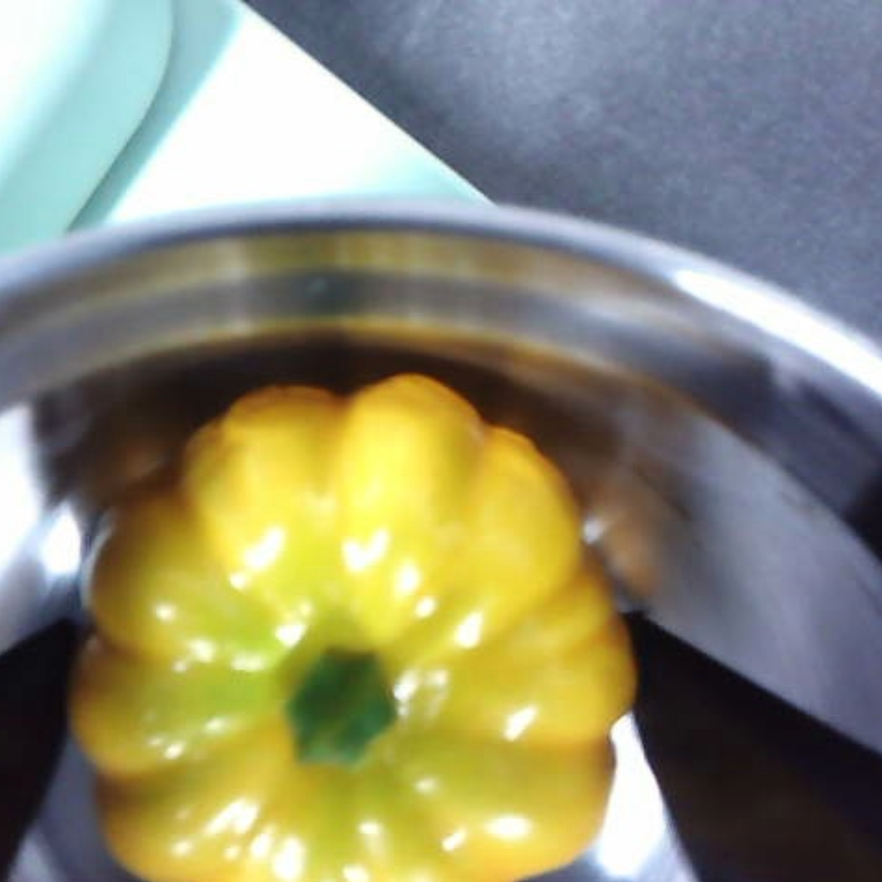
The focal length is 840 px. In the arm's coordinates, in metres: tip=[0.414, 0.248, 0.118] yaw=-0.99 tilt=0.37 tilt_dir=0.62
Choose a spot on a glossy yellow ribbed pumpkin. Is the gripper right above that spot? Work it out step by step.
Glossy yellow ribbed pumpkin: pixel (352, 728)
Spot straight below the gripper: (356, 645)
Offset right in the picture ~ 0.000 m
Offset up in the picture ~ 0.000 m
Picture right, in the arm's axes = (cos(yaw), sin(yaw)) = (cos(-0.99), sin(-0.99)) = (0.549, -0.836)
Picture up, in the arm's axes = (-sin(yaw), cos(yaw)) = (0.836, 0.549)
Move = offset right * picture right + offset up * picture up = 0.000 * (0.549, -0.836) + 0.000 * (0.836, 0.549) = (0.000, 0.000) m
Target = tip + move = (0.414, 0.248) + (0.000, 0.000) = (0.414, 0.248) m
Distance to move = sqrt(0.000**2 + 0.000**2) = 0.000 m
Lined up (within 0.02 m)? 0.000 < 0.02, so yes
